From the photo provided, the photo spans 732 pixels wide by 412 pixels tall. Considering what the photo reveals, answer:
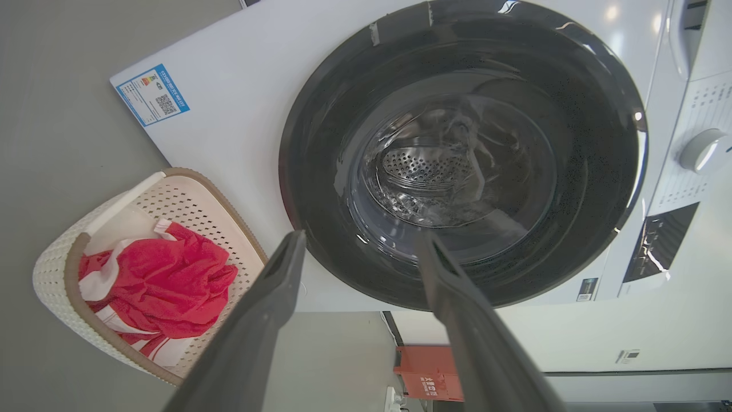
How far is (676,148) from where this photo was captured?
0.360 meters

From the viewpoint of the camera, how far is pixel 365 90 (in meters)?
0.344

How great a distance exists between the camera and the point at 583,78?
29.6cm

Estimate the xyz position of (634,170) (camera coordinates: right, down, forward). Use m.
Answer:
(0.336, -0.059, 0.338)

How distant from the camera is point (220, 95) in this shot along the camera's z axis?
0.406 metres

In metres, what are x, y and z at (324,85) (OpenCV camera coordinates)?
(-0.049, -0.161, 0.341)

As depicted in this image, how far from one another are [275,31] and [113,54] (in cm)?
34.1

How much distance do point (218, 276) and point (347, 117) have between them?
13.96 inches

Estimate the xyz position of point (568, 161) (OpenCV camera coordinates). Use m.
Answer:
(0.266, -0.074, 0.362)

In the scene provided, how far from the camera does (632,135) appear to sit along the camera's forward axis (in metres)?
0.316

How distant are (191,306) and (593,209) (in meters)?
0.597

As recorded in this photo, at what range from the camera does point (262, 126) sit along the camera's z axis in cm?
42.3

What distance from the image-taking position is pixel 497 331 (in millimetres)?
67

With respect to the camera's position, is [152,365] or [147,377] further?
[147,377]

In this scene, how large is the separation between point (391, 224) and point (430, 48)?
29.2 centimetres

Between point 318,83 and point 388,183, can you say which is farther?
point 388,183

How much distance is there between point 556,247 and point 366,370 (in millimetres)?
1181

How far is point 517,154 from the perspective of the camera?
1.281ft

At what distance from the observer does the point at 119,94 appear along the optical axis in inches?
17.29

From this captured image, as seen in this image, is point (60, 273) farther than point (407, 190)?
No

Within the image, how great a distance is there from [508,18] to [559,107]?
0.124 m

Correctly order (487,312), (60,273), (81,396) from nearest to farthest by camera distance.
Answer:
(487,312)
(60,273)
(81,396)

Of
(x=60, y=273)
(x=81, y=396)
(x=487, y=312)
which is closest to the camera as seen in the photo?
(x=487, y=312)
